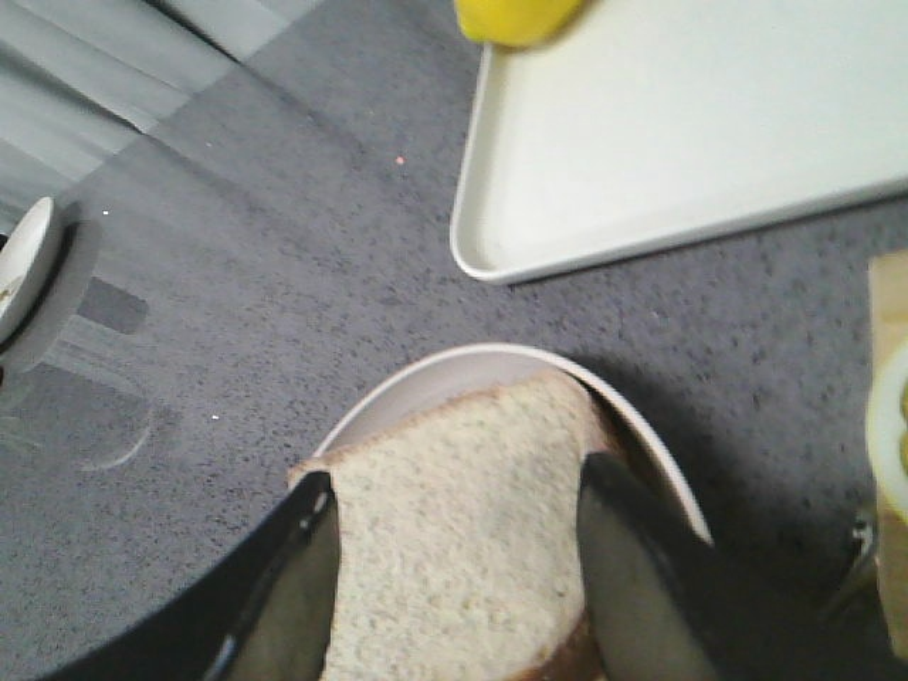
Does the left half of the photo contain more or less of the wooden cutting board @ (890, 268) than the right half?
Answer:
less
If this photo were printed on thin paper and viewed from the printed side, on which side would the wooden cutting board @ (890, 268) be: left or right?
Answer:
right
